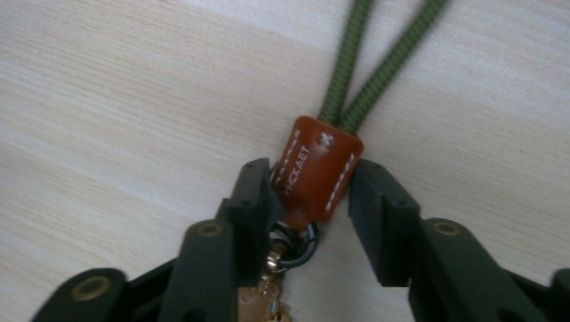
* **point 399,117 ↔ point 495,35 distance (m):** 0.039
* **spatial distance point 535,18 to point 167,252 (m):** 0.164
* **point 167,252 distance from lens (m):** 0.132
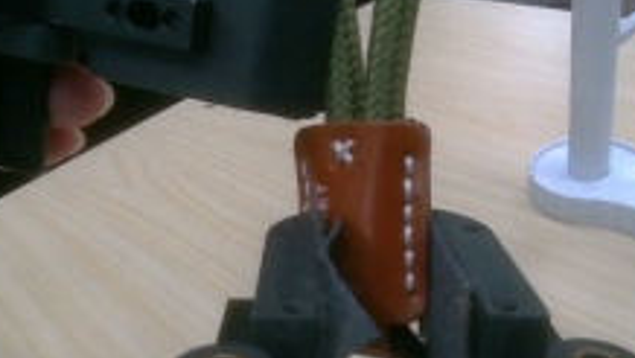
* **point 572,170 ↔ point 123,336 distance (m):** 0.237
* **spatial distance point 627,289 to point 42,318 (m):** 0.284
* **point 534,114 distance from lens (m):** 0.400
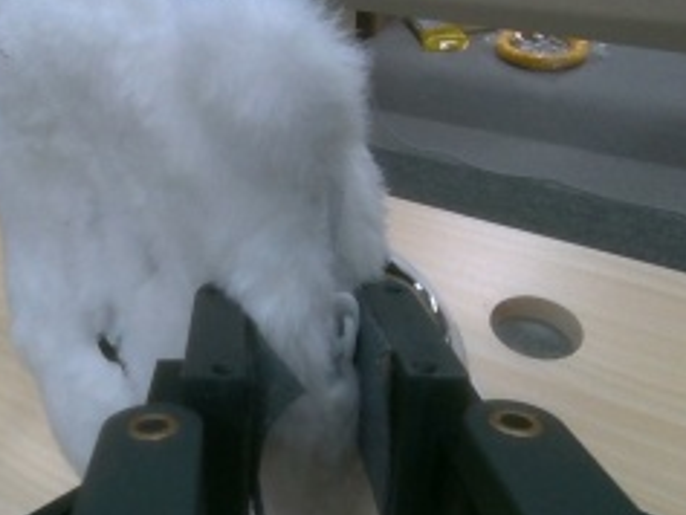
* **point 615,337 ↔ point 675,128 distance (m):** 1.640
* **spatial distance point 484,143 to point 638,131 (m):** 0.403
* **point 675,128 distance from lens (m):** 1.807
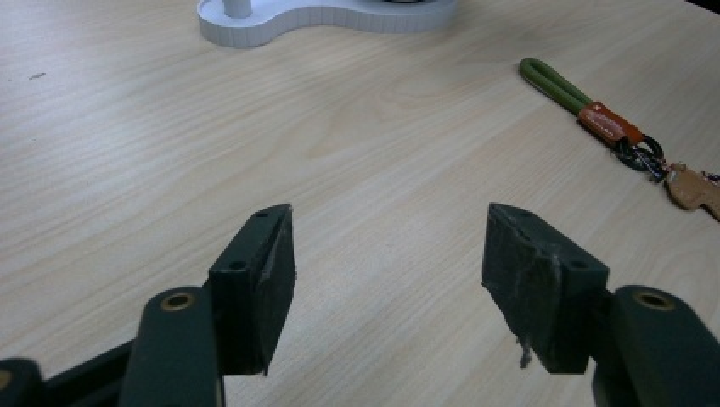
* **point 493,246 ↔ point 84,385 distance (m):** 0.091
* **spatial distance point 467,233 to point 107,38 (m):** 0.274
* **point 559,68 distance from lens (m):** 0.303
